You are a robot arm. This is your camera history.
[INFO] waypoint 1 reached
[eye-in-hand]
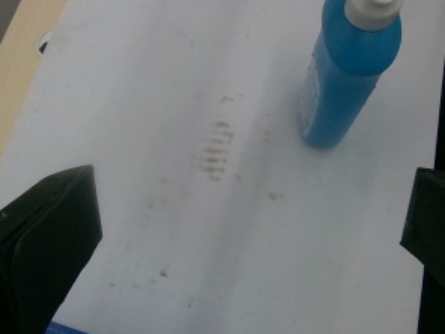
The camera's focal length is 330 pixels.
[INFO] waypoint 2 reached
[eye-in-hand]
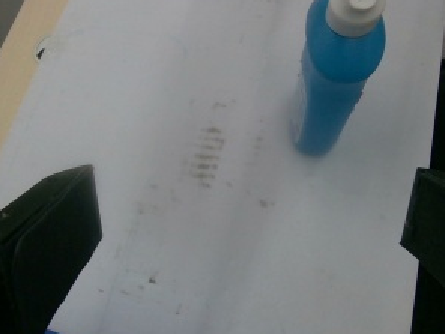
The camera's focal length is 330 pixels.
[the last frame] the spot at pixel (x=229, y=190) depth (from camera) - 36.5 centimeters
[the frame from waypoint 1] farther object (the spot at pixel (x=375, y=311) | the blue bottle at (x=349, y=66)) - The spot at pixel (x=375, y=311)
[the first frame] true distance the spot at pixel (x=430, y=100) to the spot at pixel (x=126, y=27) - 39.1 centimeters
